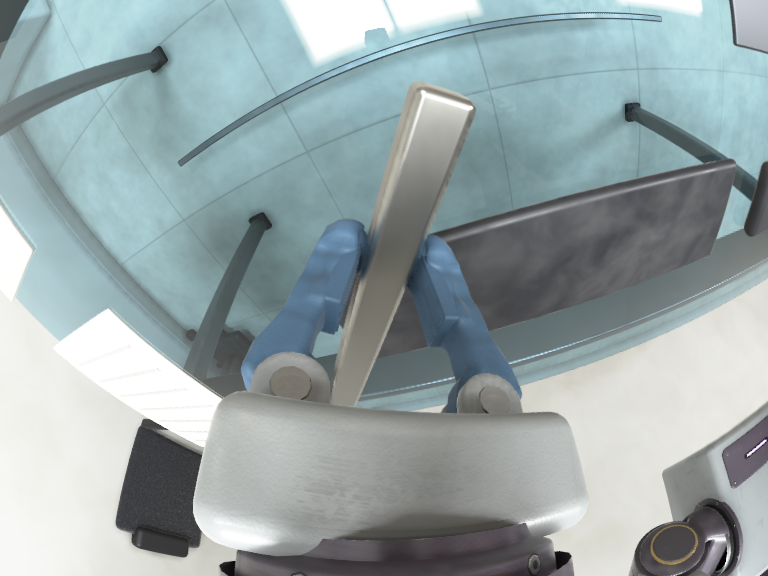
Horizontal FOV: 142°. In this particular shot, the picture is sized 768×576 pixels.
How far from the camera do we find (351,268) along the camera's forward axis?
97 mm

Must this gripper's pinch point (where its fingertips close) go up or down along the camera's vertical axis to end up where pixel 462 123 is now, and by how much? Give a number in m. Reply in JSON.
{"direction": "up", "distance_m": 0.029}

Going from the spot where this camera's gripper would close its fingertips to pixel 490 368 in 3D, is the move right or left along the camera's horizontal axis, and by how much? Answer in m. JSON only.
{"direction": "right", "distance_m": 0.029}

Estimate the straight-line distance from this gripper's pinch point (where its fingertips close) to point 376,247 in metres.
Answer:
0.021

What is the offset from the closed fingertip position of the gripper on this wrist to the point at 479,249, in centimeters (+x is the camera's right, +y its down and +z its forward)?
(7.0, -1.4, 9.8)

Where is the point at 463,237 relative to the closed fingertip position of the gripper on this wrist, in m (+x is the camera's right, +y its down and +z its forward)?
(0.056, -0.021, 0.090)

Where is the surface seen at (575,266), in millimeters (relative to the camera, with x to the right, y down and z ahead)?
(166, -19, 232)

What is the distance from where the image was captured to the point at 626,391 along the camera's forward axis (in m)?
1.512

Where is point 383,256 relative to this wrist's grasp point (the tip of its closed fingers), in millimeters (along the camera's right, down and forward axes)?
(-1, 4, -18)

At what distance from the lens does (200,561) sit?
3.166ft

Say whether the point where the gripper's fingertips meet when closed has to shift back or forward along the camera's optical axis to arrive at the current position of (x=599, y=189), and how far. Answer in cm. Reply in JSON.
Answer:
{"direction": "forward", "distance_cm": 6.3}

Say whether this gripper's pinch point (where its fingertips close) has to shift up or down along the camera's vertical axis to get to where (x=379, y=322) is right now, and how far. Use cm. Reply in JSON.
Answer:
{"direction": "down", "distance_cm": 2.9}

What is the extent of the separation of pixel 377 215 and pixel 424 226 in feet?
0.050

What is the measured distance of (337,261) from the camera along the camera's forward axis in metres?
0.098

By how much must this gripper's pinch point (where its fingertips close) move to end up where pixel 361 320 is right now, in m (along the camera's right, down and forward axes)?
(-0.010, 0.028, 0.005)

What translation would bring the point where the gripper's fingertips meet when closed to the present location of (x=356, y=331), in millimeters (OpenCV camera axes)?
(-13, 34, 10)

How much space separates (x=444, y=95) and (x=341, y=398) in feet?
0.545

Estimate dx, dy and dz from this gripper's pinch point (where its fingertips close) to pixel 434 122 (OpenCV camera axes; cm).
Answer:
(1.3, -2.9, -4.9)

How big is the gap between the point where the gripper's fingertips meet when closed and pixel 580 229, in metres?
0.176
